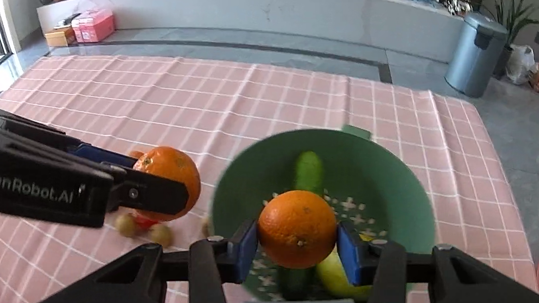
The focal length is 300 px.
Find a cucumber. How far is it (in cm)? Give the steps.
Location: (309, 170)
Opposite edges: (294, 170), (323, 174)
Size in the image = sqrt((323 - 294)**2 + (174 - 170)**2) = 29 px
Actual size ~ 2.8 cm
Distance = focal length * actual size / size in the image = 300 * 2.8 / 29 = 29.0 cm
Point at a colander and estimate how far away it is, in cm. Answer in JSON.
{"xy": [383, 174], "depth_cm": 29.6}
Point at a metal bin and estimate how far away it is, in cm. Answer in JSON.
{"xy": [477, 58], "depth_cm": 117.4}
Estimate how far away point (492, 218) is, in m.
0.328
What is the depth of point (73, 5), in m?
1.527
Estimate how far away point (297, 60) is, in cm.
139.6
